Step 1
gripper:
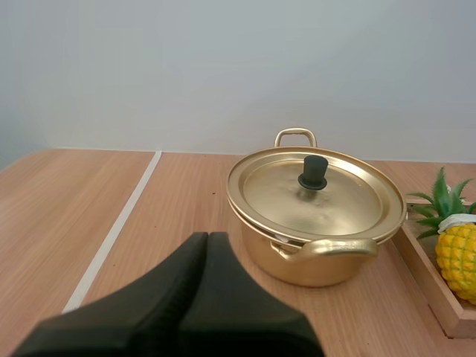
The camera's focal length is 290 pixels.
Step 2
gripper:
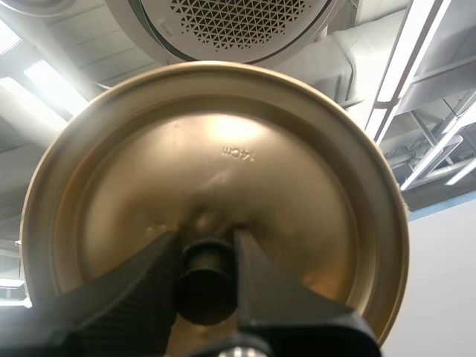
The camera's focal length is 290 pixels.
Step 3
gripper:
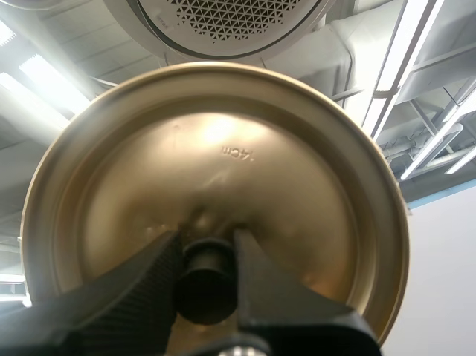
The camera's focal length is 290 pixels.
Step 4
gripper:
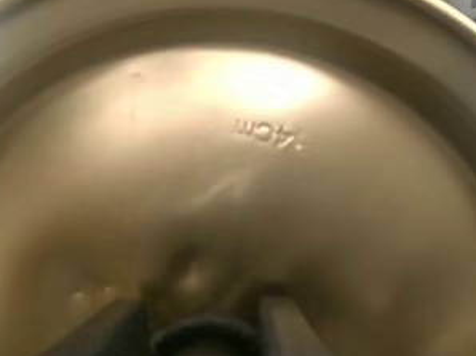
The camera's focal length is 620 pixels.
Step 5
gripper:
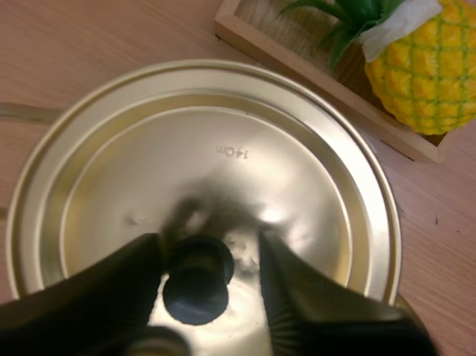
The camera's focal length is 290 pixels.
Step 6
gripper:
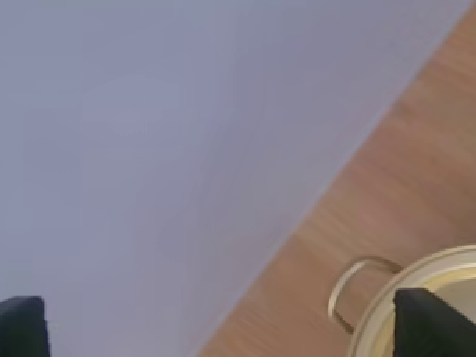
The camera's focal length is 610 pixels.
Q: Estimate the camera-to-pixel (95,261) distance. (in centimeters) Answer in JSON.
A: {"estimate_cm": 37.0}
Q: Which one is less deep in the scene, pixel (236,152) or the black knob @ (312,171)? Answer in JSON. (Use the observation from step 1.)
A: {"estimate": "black knob @ (312,171)"}
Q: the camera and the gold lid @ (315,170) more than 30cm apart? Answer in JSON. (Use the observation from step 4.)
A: {"estimate": false}
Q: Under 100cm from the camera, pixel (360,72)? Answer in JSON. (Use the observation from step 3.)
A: {"estimate": false}
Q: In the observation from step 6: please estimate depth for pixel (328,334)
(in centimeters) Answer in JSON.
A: {"estimate_cm": 46.1}
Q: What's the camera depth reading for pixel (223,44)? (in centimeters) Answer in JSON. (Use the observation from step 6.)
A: {"estimate_cm": 33.9}
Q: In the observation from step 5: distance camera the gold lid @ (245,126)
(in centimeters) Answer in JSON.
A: {"estimate_cm": 13.4}
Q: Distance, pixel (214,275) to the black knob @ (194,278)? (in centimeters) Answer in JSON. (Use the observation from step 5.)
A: {"estimate_cm": 0.7}
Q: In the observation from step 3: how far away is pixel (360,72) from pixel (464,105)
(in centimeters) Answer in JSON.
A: {"estimate_cm": 121.5}
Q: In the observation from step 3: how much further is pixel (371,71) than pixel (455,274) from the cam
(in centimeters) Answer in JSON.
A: {"estimate_cm": 145.1}
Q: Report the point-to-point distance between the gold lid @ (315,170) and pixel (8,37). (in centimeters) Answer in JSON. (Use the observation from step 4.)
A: {"estimate_cm": 6.9}
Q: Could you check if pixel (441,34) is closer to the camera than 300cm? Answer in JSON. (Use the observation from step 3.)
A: {"estimate": true}
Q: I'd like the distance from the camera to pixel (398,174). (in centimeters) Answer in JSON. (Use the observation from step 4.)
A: {"estimate_cm": 13.1}
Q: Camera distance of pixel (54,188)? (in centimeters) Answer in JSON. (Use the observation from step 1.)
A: {"estimate_cm": 39.5}
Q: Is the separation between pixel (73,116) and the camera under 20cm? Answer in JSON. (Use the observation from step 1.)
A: {"estimate": false}
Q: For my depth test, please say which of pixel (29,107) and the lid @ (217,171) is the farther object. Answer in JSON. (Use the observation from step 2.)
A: {"estimate": "pixel (29,107)"}
